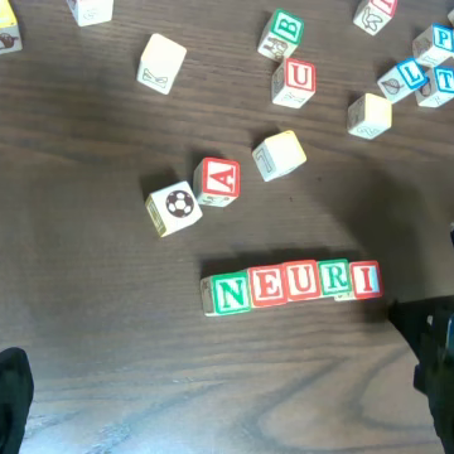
After mirroring the image top-to-bottom, on which side of the gripper, right or left, would the yellow-faced cube @ x=370, y=109 sit?
Answer: right
To approach the blue-faced cube @ x=404, y=80 from its side facing away from the gripper, should you come in from the right or left, in the camera's view?
Answer: right
